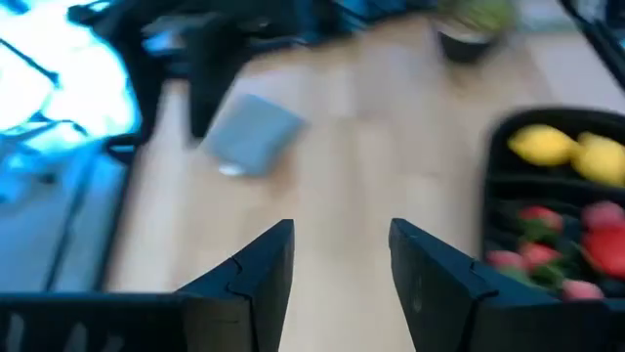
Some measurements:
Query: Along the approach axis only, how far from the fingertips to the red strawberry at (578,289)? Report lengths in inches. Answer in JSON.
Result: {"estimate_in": 5.2}
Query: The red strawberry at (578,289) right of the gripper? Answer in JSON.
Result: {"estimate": true}
